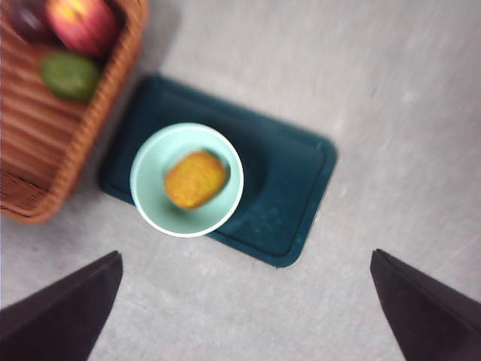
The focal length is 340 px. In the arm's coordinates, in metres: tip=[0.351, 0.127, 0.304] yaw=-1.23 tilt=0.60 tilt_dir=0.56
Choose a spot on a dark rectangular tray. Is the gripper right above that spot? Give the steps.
Dark rectangular tray: pixel (292, 180)
Where the gripper would land: (279, 255)
Offset right in the picture ~ 0.016 m
Offset up in the picture ~ 0.088 m
Picture right, in the arm's axes = (cos(yaw), sin(yaw)) = (cos(-1.23), sin(-1.23)) = (0.334, -0.942)
Picture up, in the arm's axes = (-sin(yaw), cos(yaw)) = (0.942, 0.334)
Move = offset right * picture right + offset up * picture up = 0.016 * (0.334, -0.942) + 0.088 * (0.942, 0.334) = (0.088, 0.014) m
Goal = tip + move = (0.351, 0.127) + (0.088, 0.014) = (0.439, 0.141) m
Length of the move = sqrt(0.088**2 + 0.014**2) = 0.089 m
Lined up (within 0.02 m)? 0.089 >= 0.02, so no
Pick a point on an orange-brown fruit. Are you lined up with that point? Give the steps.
Orange-brown fruit: pixel (195, 178)
Where the gripper would land: (279, 255)
Offset right in the picture ~ -0.089 m
Offset up in the picture ~ 0.080 m
Picture right, in the arm's axes = (cos(yaw), sin(yaw)) = (cos(-1.23), sin(-1.23)) = (0.334, -0.942)
Picture up, in the arm's axes = (-sin(yaw), cos(yaw)) = (0.942, 0.334)
Move = offset right * picture right + offset up * picture up = -0.089 * (0.334, -0.942) + 0.080 * (0.942, 0.334) = (0.046, 0.111) m
Goal = tip + move = (0.351, 0.127) + (0.046, 0.111) = (0.397, 0.238) m
Length of the move = sqrt(0.046**2 + 0.111**2) = 0.120 m
Lined up (within 0.02 m)? 0.120 >= 0.02, so no
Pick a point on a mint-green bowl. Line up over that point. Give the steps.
Mint-green bowl: pixel (148, 197)
Where the gripper would land: (279, 255)
Offset right in the picture ~ -0.142 m
Offset up in the picture ~ 0.060 m
Picture right, in the arm's axes = (cos(yaw), sin(yaw)) = (cos(-1.23), sin(-1.23)) = (0.334, -0.942)
Picture up, in the arm's axes = (-sin(yaw), cos(yaw)) = (0.942, 0.334)
Move = offset right * picture right + offset up * picture up = -0.142 * (0.334, -0.942) + 0.060 * (0.942, 0.334) = (0.009, 0.154) m
Goal = tip + move = (0.351, 0.127) + (0.009, 0.154) = (0.360, 0.281) m
Length of the move = sqrt(0.009**2 + 0.154**2) = 0.154 m
Lined up before the move (within 0.02 m)? 0.154 >= 0.02, so no
